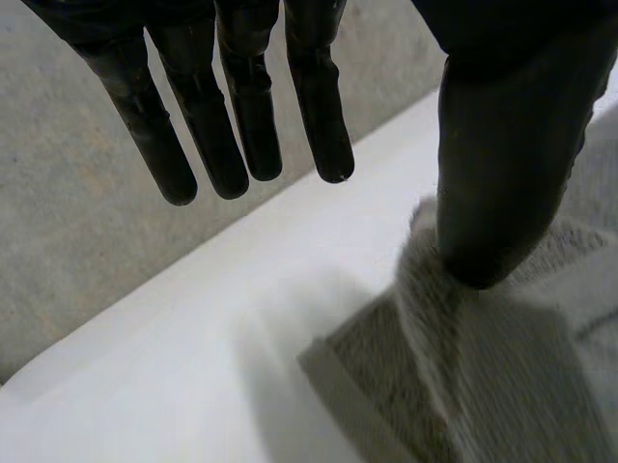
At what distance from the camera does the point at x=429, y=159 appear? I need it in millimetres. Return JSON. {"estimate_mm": 416}
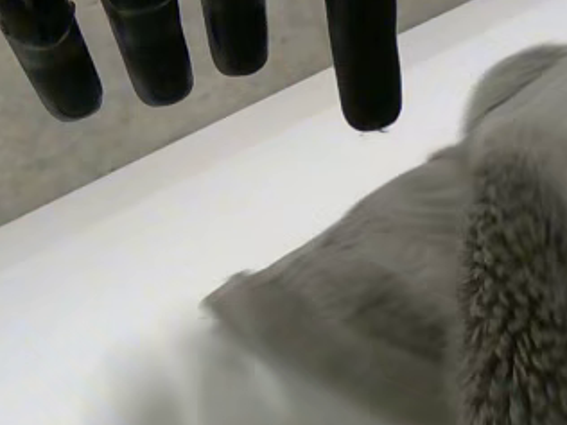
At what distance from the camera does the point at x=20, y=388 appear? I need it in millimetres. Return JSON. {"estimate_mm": 349}
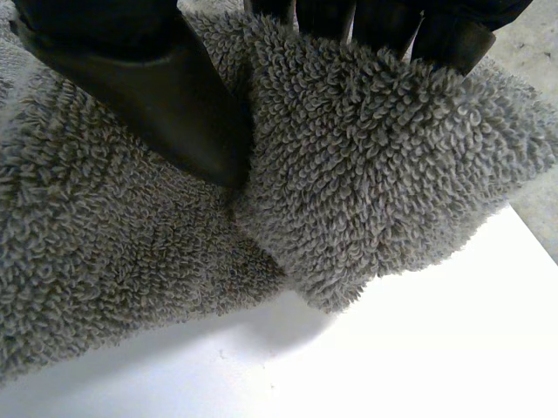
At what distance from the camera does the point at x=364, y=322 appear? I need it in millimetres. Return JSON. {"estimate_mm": 273}
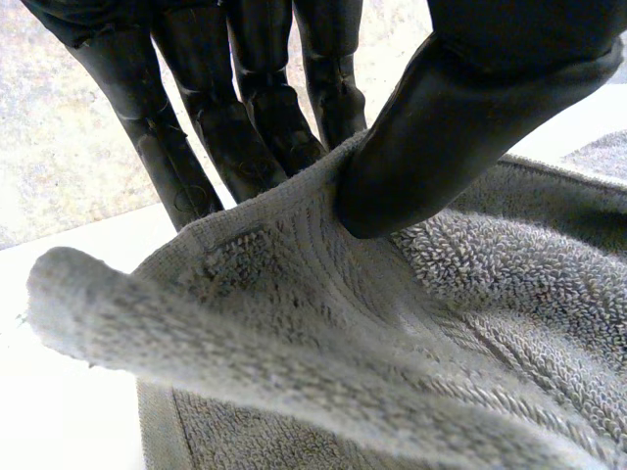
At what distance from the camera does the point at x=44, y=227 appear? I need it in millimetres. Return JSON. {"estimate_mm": 546}
